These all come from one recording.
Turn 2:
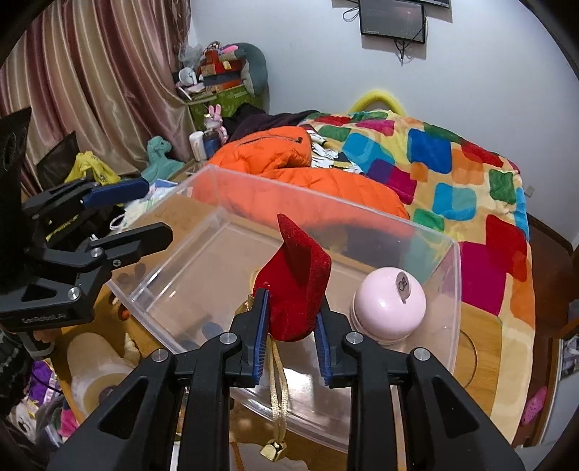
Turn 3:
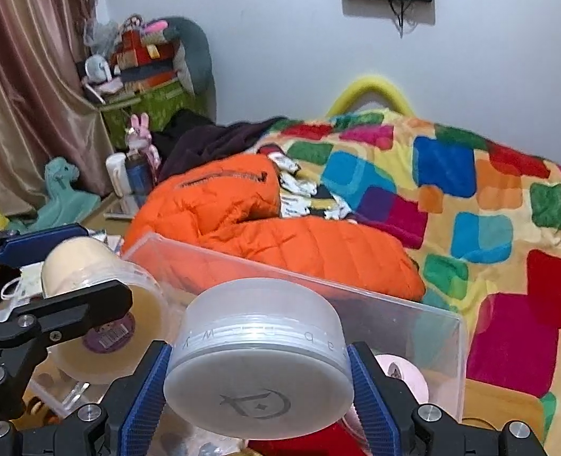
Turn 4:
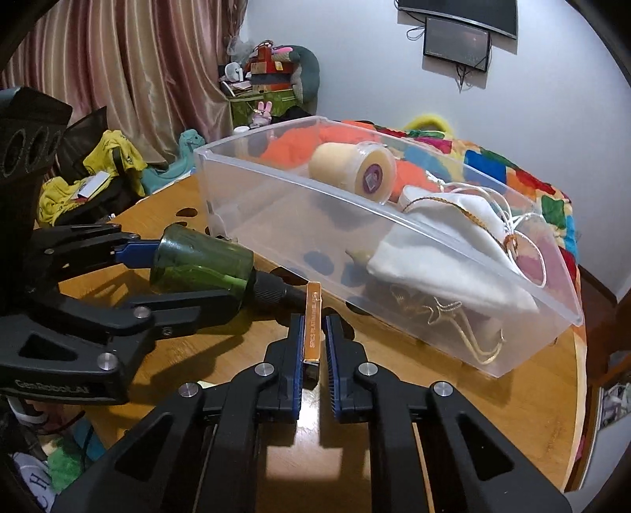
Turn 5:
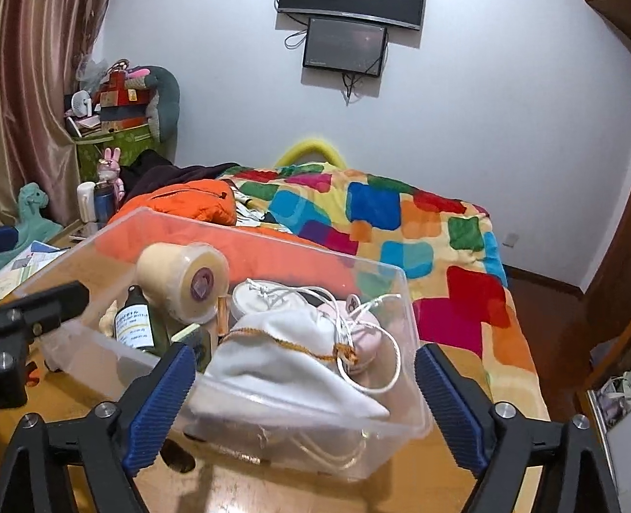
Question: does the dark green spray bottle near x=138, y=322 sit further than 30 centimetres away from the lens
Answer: No

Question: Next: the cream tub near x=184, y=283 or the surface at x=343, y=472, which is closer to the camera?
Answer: That's the surface at x=343, y=472.

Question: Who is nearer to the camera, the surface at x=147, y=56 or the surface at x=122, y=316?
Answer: I'd say the surface at x=122, y=316.

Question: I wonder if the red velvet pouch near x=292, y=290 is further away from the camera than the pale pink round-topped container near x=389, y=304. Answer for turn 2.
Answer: No

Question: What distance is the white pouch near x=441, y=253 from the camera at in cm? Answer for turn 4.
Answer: The camera is 9.3 centimetres from the white pouch near x=441, y=253.

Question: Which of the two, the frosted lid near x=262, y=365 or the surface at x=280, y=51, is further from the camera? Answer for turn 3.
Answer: The surface at x=280, y=51 is farther.

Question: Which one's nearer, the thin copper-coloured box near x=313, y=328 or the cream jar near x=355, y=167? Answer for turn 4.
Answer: The thin copper-coloured box, by the look of it.

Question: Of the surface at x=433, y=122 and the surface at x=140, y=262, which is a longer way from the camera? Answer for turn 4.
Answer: the surface at x=433, y=122

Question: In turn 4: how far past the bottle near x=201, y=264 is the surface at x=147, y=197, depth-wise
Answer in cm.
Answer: Around 14.0 centimetres, I think.

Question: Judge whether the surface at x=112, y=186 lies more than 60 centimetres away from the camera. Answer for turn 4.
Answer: Yes

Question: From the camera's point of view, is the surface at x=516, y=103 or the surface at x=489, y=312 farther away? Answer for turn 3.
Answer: The surface at x=516, y=103 is farther.

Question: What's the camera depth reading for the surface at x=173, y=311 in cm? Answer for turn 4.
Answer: Around 8.8 centimetres.

